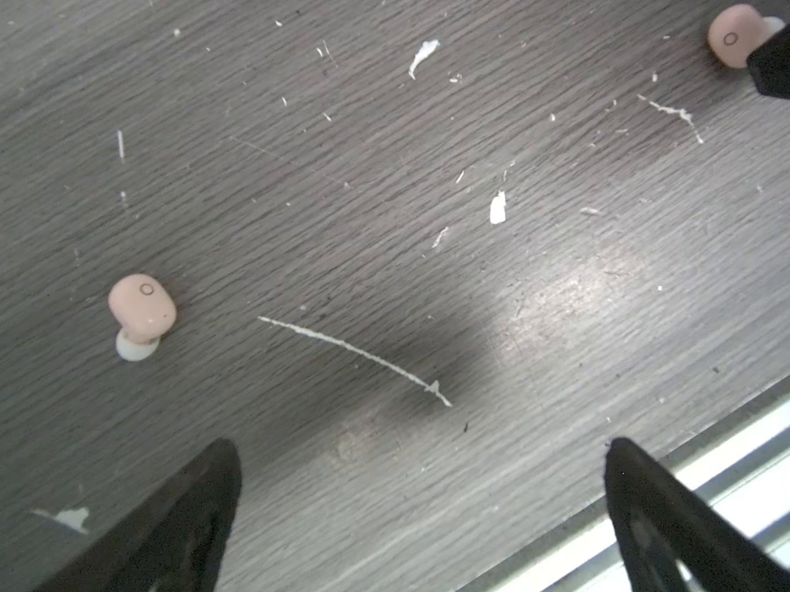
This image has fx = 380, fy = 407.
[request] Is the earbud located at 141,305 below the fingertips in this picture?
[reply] No.
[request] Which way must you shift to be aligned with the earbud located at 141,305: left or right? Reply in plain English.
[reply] From what I can see, left.
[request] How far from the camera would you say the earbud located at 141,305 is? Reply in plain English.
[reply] It's 126 millimetres away.
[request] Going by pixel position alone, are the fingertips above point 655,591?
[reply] Yes.
